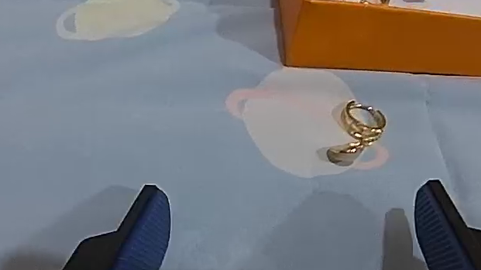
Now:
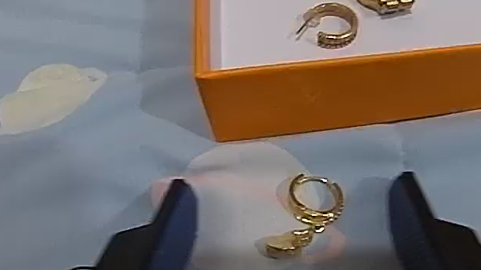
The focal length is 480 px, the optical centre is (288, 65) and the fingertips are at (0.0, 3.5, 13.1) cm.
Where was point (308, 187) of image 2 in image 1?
[357, 111]
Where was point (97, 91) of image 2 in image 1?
[174, 14]
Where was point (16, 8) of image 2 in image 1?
out of view
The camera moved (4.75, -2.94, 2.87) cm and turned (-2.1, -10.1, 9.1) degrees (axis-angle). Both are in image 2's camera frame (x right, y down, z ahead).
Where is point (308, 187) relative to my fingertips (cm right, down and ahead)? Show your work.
Same point in image 1: (357, 111)
Lens distortion: small
Corrected for the turn = (357, 111) rotated by (2.1, 10.1, -9.1) degrees = (451, 76)
Shift in x = 451 - 308 = 143 px
Pixels from centre = 451 - 288 = 163 px
Depth = (focal length · move right - pixels from centre · move ahead) / shift = (480 · 4.75 - 163 · 2.87) / 143 = (2280 - 467.81) / 143 = 1812.19 / 143 = 12.7 cm
Right of the camera = (x - centre x) · depth / focal length = (308 - 288) · 12.7 / 480 = 0.5 cm
Down from the camera = (y - centre y) · depth / focal length = (187 - 65) · 12.7 / 480 = 3.2 cm
From the fingertips = (right, down, depth) - fingertips = (0.5, 3.2, 12.7) - (0.0, 3.5, 13.1) = (0.5, -0.3, -0.4) cm
Between the fingers? yes
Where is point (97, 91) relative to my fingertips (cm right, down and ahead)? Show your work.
Same point in image 1: (174, 14)
Lens distortion: large, but it has little effect on this depth
Corrected for the turn = (174, 14) rotated by (2.1, 10.1, -9.1) degrees = (252, 9)
Shift in x = 252 - 97 = 155 px
Pixels from centre = 252 - 288 = -36 px
Depth = (focal length · move right - pixels from centre · move ahead) / shift = (480 · 4.75 - (-36) · 2.87) / 155 = (2280 - (-103.32)) / 155 = 2383.32 / 155 = 15.4 cm
Right of the camera ≈ -6.5 cm
Down from the camera ≈ 0.9 cm
From the fingertips = (right, down, depth) - fingertips = (-6.5, 0.9, 15.4) - (0.0, 3.5, 13.1) = (-6.5, -2.6, 2.3) cm
Between the fingers? no
